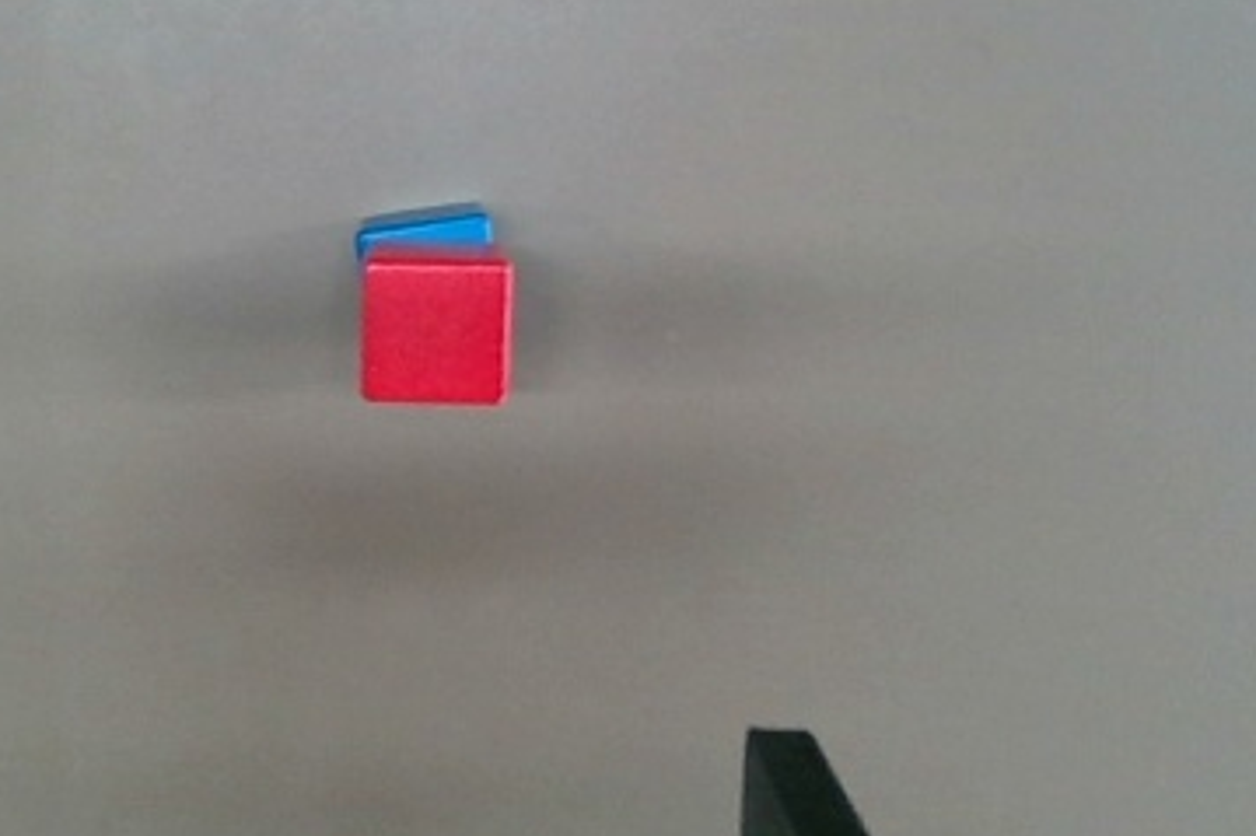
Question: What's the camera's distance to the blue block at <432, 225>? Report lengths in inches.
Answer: Maybe 19.6 in.

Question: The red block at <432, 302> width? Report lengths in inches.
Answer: Just about 1.9 in.

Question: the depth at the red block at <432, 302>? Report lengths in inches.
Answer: Roughly 17.7 in.

